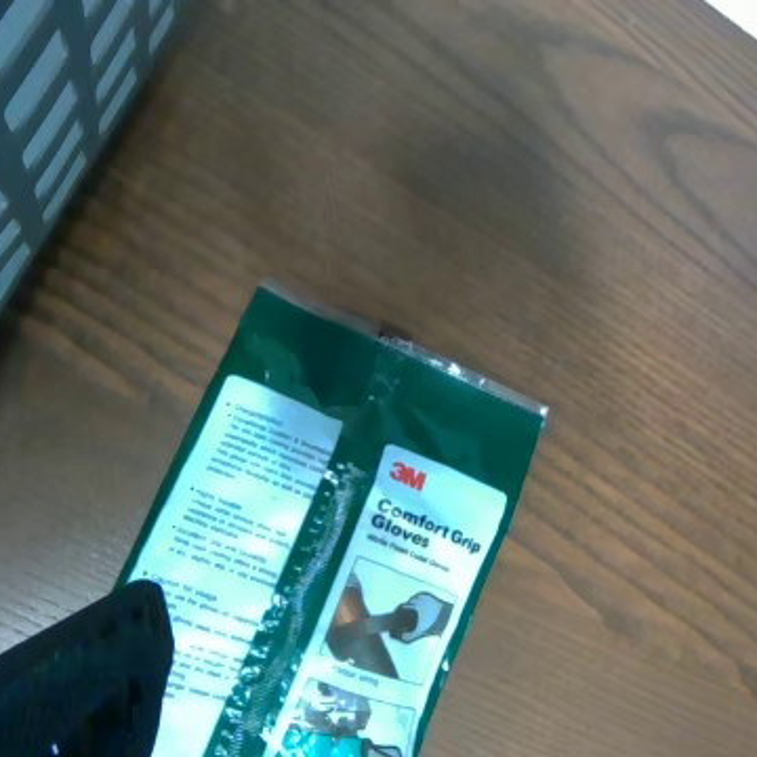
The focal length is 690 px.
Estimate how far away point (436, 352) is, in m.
0.310
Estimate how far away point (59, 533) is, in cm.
25.0
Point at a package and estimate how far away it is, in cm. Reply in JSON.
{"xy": [324, 528], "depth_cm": 26.6}
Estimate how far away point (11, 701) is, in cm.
6.6
